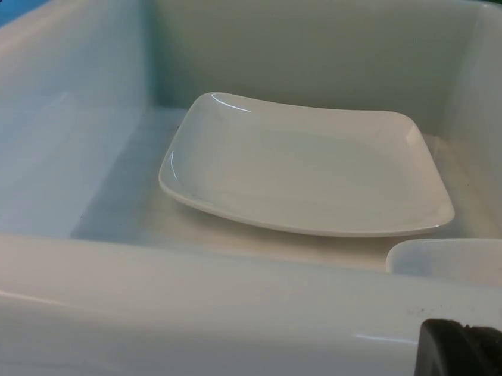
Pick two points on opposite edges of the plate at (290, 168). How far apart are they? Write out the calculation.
Physical size: about 22.9 cm
Edge pixels: (166, 152), (442, 183)
Apparent size = sqrt((442 - 166)^2 + (183 - 152)^2) = 278 px
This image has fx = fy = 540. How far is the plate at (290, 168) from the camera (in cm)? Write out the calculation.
Depth = focal length * physical size / apparent size = 540 * 22.9 / 278 = 44.5 cm
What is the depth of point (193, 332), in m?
0.118
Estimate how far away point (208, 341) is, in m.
0.118
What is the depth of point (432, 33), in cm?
52.3
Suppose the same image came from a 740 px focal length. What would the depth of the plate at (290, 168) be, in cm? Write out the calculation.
Depth = focal length * physical size / apparent size = 740 * 22.9 / 278 = 61.0 cm
